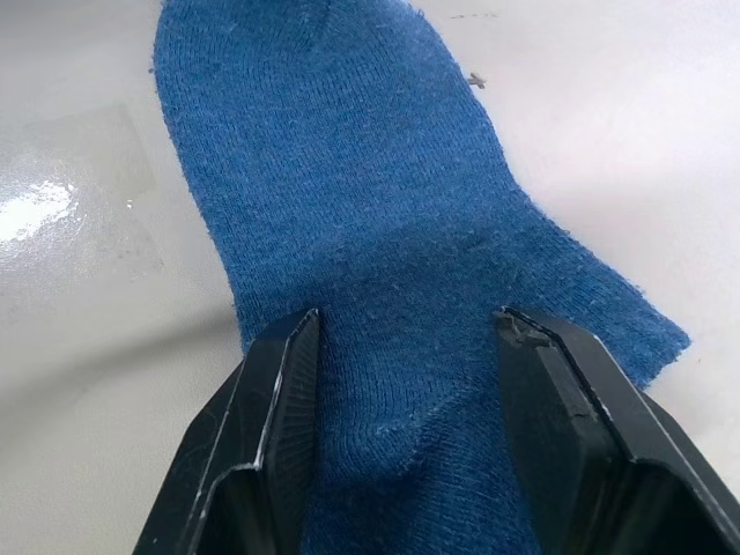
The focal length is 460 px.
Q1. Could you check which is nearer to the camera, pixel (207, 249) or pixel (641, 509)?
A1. Pixel (641, 509)

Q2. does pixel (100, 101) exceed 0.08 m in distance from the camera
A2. Yes

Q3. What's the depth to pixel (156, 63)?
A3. 0.13 m

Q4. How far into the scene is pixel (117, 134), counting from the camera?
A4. 0.12 m

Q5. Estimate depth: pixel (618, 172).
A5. 0.13 m

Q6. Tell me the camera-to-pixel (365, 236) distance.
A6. 0.10 m

